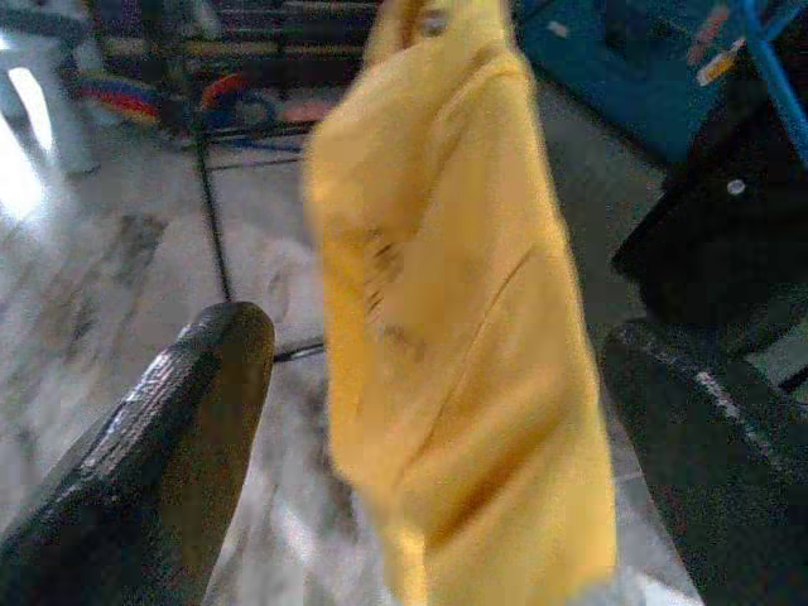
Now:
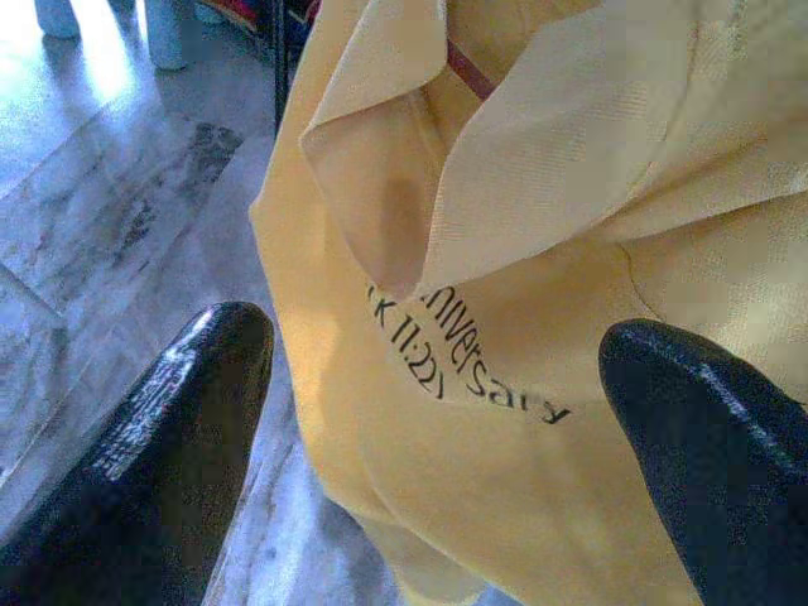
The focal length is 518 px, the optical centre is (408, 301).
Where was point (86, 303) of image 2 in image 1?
[46, 402]
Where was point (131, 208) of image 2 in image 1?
[72, 305]
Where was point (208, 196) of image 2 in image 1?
[146, 278]
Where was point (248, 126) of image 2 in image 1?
[169, 210]
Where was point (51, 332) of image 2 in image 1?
[16, 435]
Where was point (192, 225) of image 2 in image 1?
[135, 309]
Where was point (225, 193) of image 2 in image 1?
[160, 274]
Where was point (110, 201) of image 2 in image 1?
[48, 303]
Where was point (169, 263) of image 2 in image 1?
[121, 347]
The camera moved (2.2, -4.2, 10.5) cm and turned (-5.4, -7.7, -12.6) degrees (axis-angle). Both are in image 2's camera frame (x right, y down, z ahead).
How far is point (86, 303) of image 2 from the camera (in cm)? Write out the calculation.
In image 1: (46, 402)
Lens distortion: small
Corrected for the turn = (46, 402) rotated by (5.4, 7.7, 12.6) degrees = (136, 280)
Disparity in x = 136 - 86 = 50 px
Pixels from centre = 136 - 408 = -272 px
Depth = (focal length · move right - pixels from centre · move ahead) / disparity = (518 · 2.2 - (-272) · 10.5) / 50 = (1139.6 - (-2856)) / 50 = 3995.6 / 50 = 79.9 cm
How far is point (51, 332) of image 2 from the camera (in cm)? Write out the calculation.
In image 1: (16, 435)
Lens distortion: small
Corrected for the turn = (16, 435) rotated by (5.4, 7.7, 12.6) degrees = (107, 303)
Disparity in x = 107 - 51 = 56 px
Pixels from centre = 107 - 408 = -301 px
Depth = (focal length · move right - pixels from centre · move ahead) / disparity = (518 · 2.2 - (-301) · 10.5) / 56 = (1139.6 - (-3160.5)) / 56 = 4300.1 / 56 = 76.8 cm
